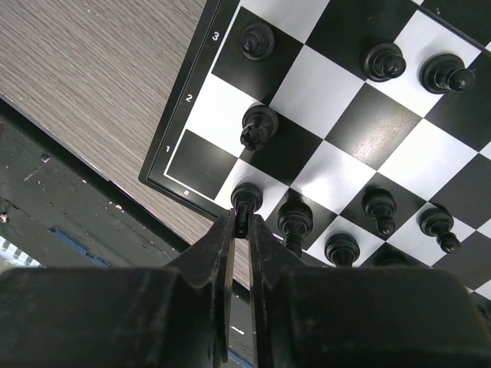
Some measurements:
Estimate how much forward motion is left before the fingertips draw level with the small black-and-white checked chessboard seen at [354, 133].
Options: 1.9in | 1.1in | 3.3in | 5.7in
=> 1.1in
The small black-and-white checked chessboard seen at [354, 133] sits on which side of the fingers, left or right?
Options: left | right
=> right
